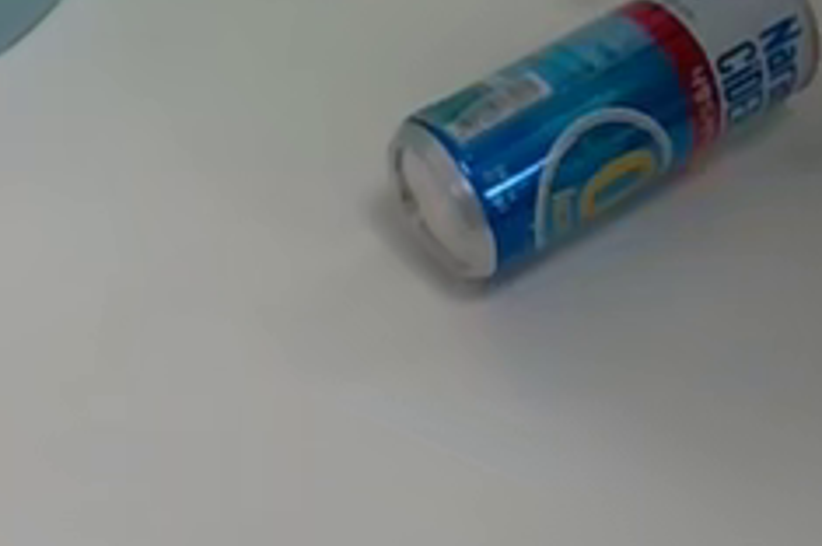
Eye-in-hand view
Does the width of the can exceed 3 inches? Answer in JSON. -> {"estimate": false}
